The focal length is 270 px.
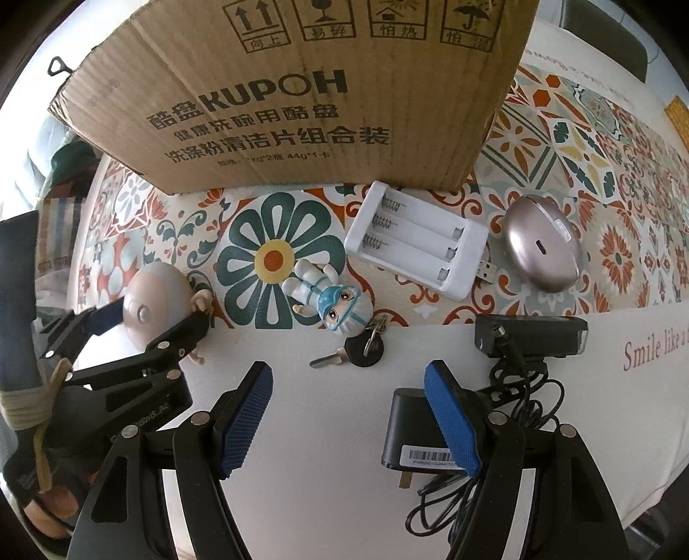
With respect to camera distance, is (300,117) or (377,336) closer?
(300,117)

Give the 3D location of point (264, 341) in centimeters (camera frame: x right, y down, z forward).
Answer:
(-5.2, 2.8, 15.7)

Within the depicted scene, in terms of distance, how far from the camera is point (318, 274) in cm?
14.3

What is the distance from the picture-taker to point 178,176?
0.485 feet

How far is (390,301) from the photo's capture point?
15.1cm

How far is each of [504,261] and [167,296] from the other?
213mm

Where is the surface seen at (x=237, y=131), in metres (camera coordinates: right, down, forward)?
(-0.055, -0.081, 0.104)

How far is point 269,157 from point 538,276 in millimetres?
166

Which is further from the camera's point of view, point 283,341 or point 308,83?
point 283,341

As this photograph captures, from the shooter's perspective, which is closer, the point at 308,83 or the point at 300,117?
the point at 308,83

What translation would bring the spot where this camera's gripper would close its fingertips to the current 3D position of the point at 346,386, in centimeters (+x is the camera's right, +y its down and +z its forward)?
(-0.2, 1.5, 1.9)

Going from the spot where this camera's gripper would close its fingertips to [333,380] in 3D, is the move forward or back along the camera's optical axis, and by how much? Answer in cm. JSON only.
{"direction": "forward", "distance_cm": 2.0}

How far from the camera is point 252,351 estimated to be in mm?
157

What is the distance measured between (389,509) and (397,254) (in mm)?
165

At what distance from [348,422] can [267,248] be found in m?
0.119

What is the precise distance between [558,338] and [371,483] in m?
0.140

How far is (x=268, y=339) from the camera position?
0.515 feet

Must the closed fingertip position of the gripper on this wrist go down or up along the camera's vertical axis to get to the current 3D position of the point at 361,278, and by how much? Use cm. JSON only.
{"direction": "up", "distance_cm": 4.7}

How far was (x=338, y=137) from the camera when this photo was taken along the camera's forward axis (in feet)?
0.359

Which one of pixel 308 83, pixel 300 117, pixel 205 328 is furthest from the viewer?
pixel 205 328

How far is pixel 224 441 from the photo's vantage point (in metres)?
0.065

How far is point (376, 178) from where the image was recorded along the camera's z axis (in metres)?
0.147

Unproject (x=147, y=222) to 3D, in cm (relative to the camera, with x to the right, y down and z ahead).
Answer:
(-18.6, -6.9, 18.6)

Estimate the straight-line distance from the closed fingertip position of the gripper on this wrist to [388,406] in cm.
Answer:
3.7

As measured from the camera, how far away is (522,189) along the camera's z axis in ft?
0.488

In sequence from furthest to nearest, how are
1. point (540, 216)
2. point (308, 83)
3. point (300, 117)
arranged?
point (540, 216) → point (300, 117) → point (308, 83)

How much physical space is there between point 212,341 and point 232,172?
0.114 m
